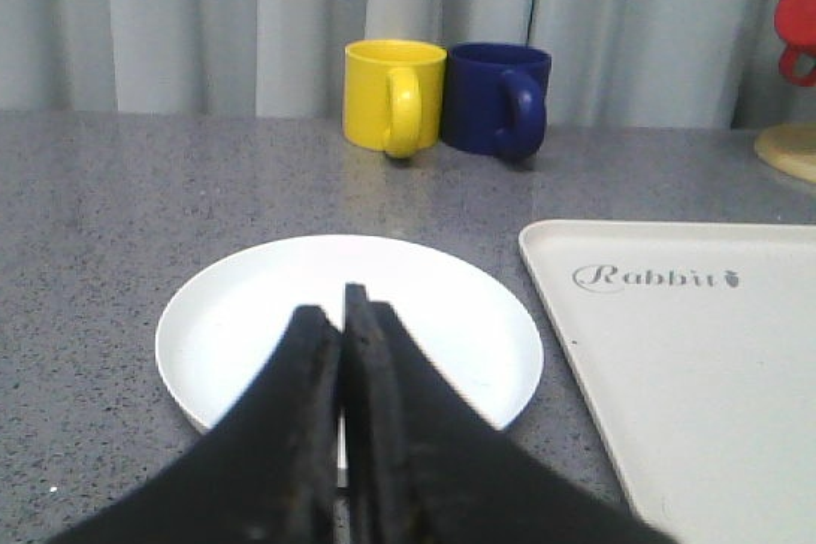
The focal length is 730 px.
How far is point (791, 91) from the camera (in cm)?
70.6
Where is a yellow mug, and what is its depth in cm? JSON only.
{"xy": [392, 75], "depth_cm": 59.8}
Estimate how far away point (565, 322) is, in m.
0.398
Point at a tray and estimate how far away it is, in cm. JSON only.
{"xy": [685, 322], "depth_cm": 39.8}
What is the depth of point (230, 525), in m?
0.061
